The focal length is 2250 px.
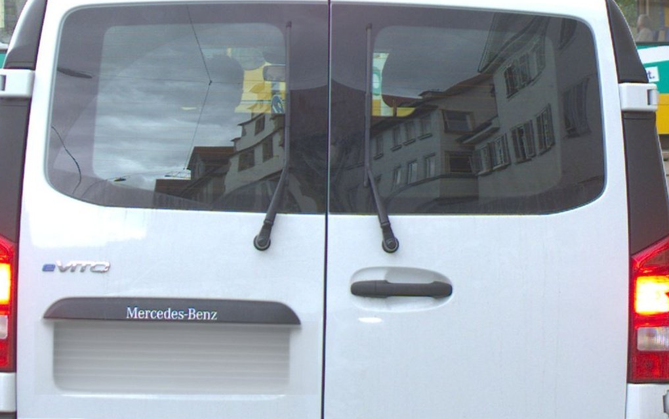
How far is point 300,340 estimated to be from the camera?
542cm

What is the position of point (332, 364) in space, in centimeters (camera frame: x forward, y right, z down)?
(548, 0, 37)

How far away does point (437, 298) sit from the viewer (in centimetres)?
545

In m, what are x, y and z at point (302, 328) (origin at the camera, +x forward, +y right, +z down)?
(5.41, -0.08, 0.28)

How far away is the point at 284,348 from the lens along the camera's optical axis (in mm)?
5491

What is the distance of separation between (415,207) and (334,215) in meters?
0.20

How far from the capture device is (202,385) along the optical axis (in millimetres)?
5445

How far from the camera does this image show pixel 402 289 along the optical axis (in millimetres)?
5459

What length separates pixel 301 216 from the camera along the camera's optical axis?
542 centimetres

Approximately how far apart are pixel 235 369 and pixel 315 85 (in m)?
0.72

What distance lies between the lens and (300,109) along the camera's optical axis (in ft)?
17.7

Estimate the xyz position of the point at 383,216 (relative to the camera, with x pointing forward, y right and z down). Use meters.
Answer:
(5.44, 0.12, 0.02)

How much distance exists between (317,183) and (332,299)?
0.93 feet

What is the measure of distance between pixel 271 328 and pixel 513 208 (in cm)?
66

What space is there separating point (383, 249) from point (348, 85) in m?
0.40

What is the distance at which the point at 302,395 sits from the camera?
17.8 ft

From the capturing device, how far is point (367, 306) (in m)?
5.41
